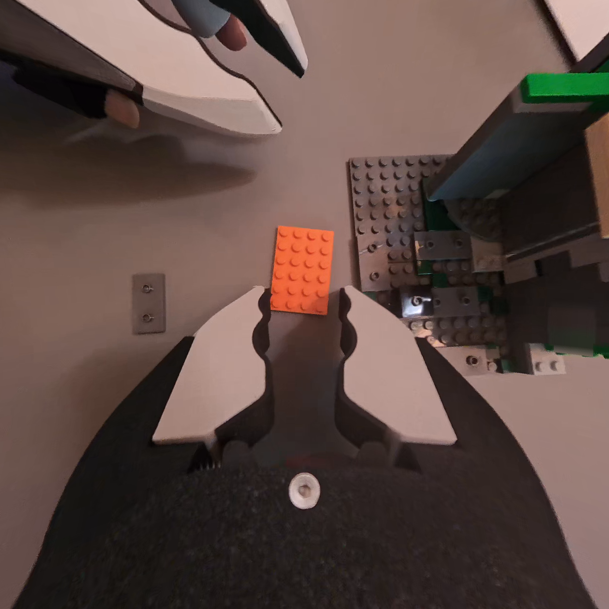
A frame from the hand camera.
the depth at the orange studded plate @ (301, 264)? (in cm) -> 14.8cm.
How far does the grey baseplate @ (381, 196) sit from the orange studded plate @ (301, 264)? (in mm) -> 61mm.
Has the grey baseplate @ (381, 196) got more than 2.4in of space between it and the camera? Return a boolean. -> True
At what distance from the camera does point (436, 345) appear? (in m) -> 0.145m.
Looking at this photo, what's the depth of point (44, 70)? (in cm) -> 8.3cm.
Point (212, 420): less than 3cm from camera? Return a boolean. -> False
